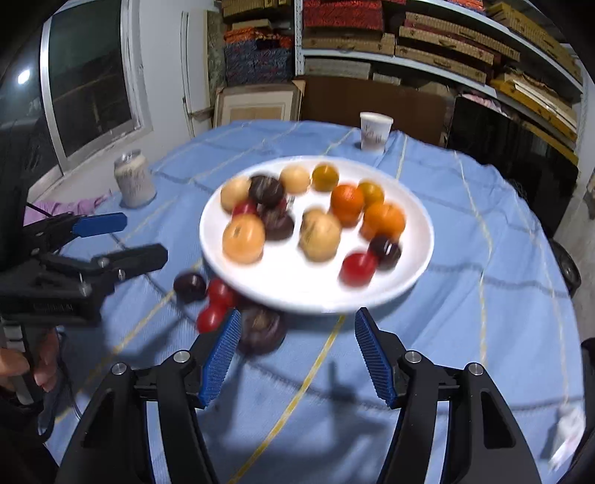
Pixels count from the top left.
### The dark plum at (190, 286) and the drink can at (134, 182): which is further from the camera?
The drink can.

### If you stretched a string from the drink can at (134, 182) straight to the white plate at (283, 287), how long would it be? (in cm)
30.3 cm.

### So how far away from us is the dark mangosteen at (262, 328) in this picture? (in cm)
16.3 cm.

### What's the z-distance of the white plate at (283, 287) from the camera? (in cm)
20.4 cm.

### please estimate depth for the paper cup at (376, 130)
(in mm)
407 mm.

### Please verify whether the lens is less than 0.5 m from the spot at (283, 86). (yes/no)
No.

